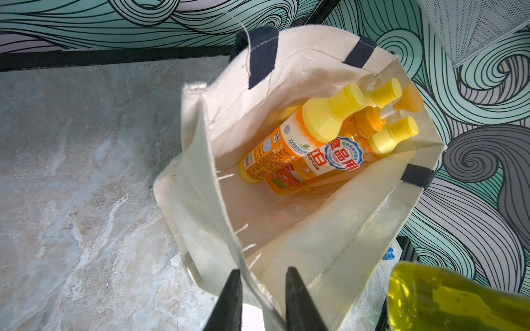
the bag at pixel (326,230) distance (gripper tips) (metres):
0.100
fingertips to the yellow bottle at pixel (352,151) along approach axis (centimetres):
16.5
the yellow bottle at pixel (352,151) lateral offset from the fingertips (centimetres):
right 11.9
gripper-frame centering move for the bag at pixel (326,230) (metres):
right 0.061 and down 0.039
